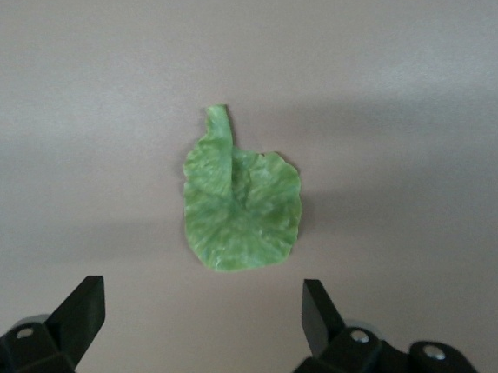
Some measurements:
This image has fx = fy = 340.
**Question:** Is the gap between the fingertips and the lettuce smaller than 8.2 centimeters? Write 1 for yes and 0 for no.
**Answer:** 0

